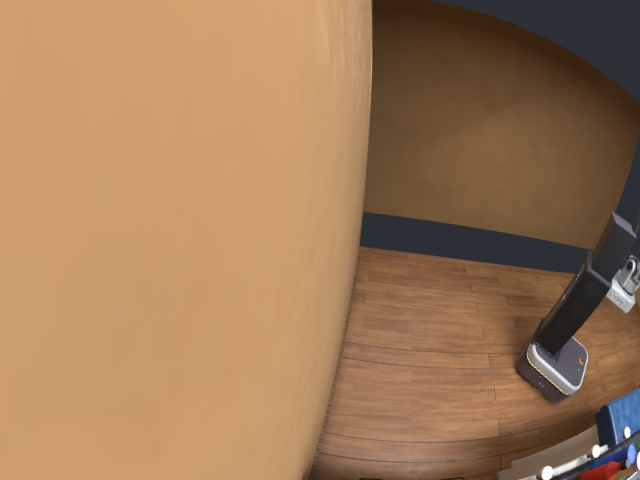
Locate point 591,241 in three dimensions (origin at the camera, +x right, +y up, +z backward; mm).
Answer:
(4489, -25, -2281)

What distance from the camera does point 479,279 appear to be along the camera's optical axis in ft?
6.693

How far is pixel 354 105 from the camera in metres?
0.514

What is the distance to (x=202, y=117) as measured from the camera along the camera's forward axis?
69 millimetres

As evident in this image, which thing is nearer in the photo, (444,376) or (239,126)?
(239,126)

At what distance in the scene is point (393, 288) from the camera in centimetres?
200.5

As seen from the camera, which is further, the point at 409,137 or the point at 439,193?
the point at 439,193

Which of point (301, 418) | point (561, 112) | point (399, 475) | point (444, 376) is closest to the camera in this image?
point (301, 418)

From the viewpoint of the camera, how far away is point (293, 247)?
0.642ft

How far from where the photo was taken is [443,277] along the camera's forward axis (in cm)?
209.1

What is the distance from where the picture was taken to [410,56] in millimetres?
1934

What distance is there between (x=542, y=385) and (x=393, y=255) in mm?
1818

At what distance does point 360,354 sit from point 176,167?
5.481 ft

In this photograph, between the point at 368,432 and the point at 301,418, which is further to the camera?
the point at 368,432

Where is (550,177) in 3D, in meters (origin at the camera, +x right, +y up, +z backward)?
(2.977, 0.807, -2.122)

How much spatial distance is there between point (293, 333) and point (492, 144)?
3.052m

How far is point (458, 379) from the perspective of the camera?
1.271 metres

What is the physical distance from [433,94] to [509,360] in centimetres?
257.9

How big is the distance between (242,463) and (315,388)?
0.396m

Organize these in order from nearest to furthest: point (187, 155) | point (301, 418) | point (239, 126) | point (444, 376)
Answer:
1. point (187, 155)
2. point (239, 126)
3. point (301, 418)
4. point (444, 376)

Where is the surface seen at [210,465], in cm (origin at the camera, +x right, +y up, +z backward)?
(-5.7, -11.8, -8.1)

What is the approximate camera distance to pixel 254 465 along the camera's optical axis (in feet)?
0.463
